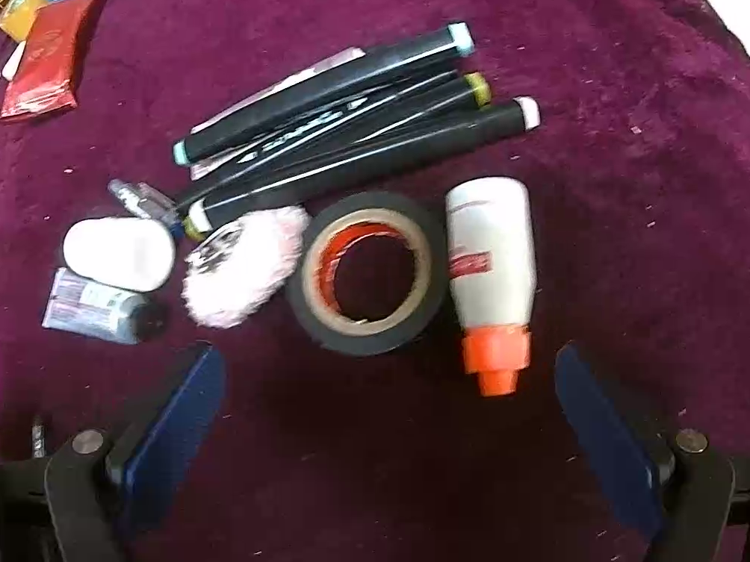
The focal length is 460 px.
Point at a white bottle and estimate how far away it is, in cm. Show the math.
Pixel: (491, 252)
Opposite edges: (484, 178), (503, 394)
Size in pixels = √((503 - 484)² + (394 - 178)²) = 217 px
Actual size ≈ 7.2 cm
Depth = focal length × actual size / size in pixels = 460 × 7.2 / 217 = 15.3 cm
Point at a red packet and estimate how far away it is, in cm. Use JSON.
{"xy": [43, 84], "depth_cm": 29.1}
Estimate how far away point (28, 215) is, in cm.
26.6
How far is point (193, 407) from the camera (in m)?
0.09
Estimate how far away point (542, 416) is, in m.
0.14
